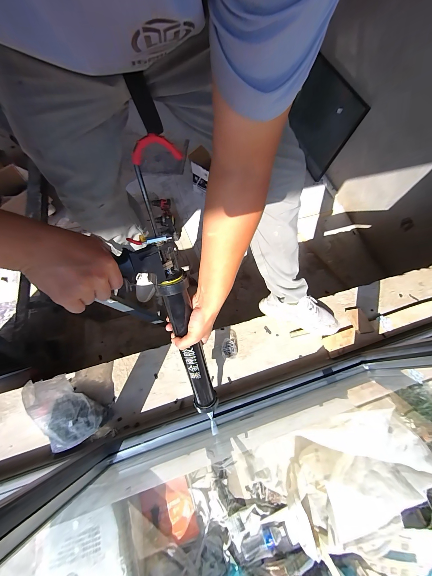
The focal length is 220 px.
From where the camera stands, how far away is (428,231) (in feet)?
4.58

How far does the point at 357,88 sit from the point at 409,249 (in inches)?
49.53

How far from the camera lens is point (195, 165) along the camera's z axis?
70.75 inches

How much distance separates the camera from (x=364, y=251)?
1.82 meters

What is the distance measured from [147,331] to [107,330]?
0.947 feet

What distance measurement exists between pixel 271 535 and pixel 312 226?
2.08 meters

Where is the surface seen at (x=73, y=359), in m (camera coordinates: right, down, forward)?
(-0.916, 0.460, 1.438)

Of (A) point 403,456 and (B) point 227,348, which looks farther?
(A) point 403,456

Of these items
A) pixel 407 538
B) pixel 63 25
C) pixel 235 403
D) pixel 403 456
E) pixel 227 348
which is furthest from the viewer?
pixel 407 538

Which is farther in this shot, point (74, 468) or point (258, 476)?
point (258, 476)

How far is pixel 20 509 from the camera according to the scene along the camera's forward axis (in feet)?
1.04

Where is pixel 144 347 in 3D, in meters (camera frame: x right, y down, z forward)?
(-0.473, 0.391, 1.480)

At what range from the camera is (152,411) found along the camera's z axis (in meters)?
0.70

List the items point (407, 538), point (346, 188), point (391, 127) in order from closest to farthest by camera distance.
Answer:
1. point (407, 538)
2. point (391, 127)
3. point (346, 188)

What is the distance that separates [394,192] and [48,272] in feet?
6.97

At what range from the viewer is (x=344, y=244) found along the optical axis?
1.95 metres

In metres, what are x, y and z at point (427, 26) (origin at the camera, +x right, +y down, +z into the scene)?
(1.171, -1.447, 1.243)

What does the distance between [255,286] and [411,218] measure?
114.2 cm

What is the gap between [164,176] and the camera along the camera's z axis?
208.7 centimetres

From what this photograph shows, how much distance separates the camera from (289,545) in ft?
3.68

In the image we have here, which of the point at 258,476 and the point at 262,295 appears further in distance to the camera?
the point at 262,295

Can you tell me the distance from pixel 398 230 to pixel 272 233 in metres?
1.58

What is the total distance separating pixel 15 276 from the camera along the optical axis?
65.89 inches
